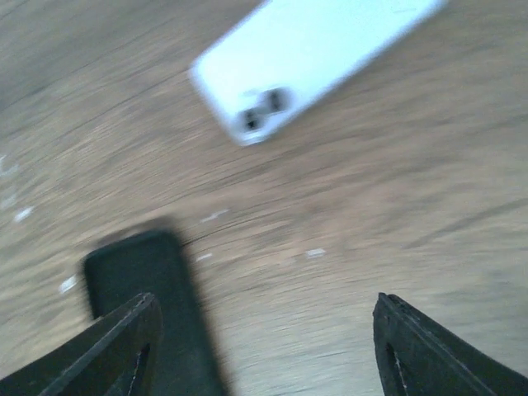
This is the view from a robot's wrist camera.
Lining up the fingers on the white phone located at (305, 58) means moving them 22 millimetres right and 66 millimetres up.
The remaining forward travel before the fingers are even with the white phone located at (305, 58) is 137 millimetres.
